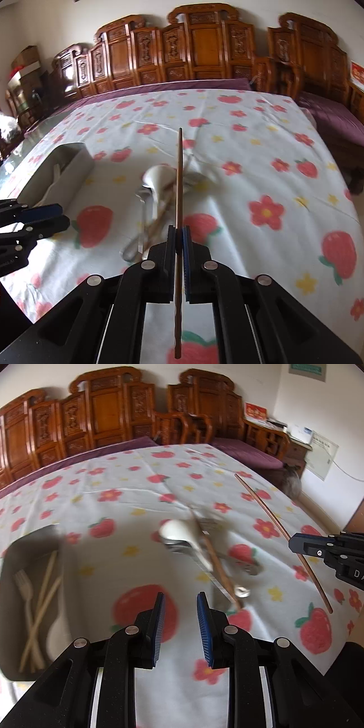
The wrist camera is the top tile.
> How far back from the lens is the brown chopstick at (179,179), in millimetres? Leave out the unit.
147
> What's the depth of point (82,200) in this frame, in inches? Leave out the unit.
10.9
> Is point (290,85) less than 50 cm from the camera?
No
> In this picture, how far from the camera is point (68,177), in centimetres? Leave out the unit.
26.8
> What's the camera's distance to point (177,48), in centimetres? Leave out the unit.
98.1
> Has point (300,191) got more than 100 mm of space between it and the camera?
Yes
